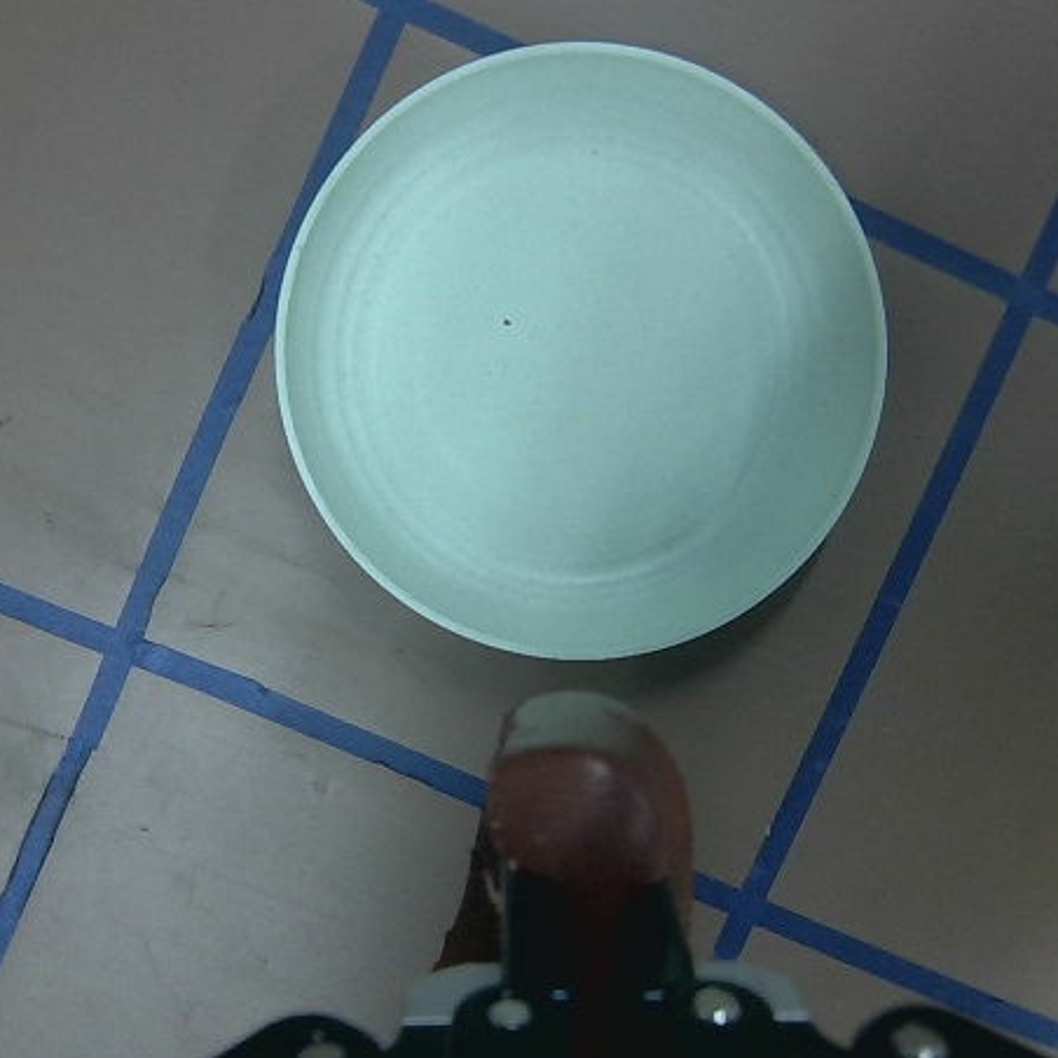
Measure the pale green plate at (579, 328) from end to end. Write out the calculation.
Actual size ~ 19.9 cm
Edge pixels: (581, 43), (581, 656)
Size in the image = 656 - 43 = 613 px
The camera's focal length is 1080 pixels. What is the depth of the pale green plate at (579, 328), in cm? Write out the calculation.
Distance from the camera = focal length * actual size / size in the image = 1080 * 19.9 / 613 = 35.1 cm
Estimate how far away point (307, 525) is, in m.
0.376
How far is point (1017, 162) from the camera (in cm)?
37.7
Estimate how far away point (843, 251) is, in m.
0.360
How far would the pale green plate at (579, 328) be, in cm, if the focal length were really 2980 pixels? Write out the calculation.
Distance from the camera = focal length * actual size / size in the image = 2980 * 19.9 / 613 = 96.7 cm
